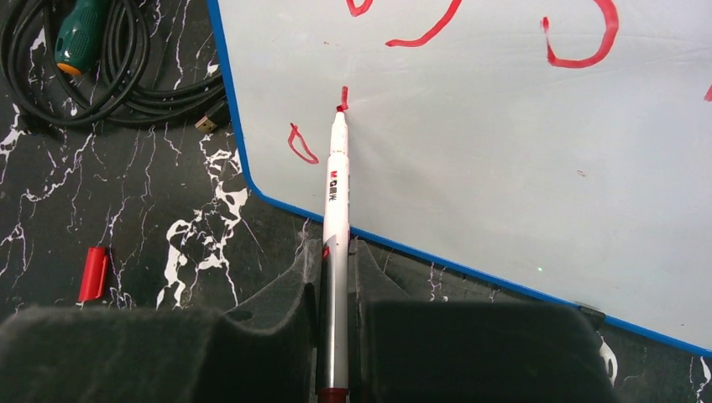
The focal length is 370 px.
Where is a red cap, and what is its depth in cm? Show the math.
Location: (97, 259)
Endpoints: (89, 300), (100, 246)
Span in the image = √((100 − 89)² + (300 − 246)²) = 55 px
Physical span ≈ 4.1 cm
Depth = focal length × physical span ÷ span in the image = 370 × 4.1 ÷ 55 = 27.6 cm
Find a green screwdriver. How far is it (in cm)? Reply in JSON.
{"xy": [82, 25], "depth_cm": 29.6}
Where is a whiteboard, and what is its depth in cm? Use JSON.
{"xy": [530, 150], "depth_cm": 15.3}
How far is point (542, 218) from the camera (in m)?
0.176
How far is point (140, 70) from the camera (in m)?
0.293
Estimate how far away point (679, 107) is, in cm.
12.1
